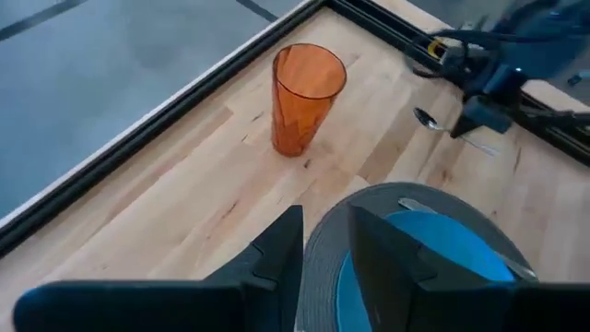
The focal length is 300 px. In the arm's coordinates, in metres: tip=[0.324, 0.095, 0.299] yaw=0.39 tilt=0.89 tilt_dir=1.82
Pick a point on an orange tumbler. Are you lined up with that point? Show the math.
Orange tumbler: pixel (308, 68)
Where the gripper would land if lowered straight down: (265, 308)
Error right in the picture ≈ 0.033 m
Error up in the picture ≈ 0.284 m
Picture right, in the arm's axes = (cos(yaw), sin(yaw)) = (cos(0.39), sin(0.39)) = (0.925, 0.380)
Picture up, in the arm's axes = (-sin(yaw), cos(yaw)) = (-0.380, 0.925)
Move = error right * picture right + error up * picture up = 0.033 * (0.925, 0.380) + 0.284 * (-0.380, 0.925) = (-0.077, 0.275) m
Target = tip + move = (0.324, 0.095) + (-0.077, 0.275) = (0.247, 0.370) m
Length of the move = sqrt((-0.077)^2 + 0.275^2) = 0.286 m
Lined up (within 0.02 m)? 0.286 >= 0.02, so no
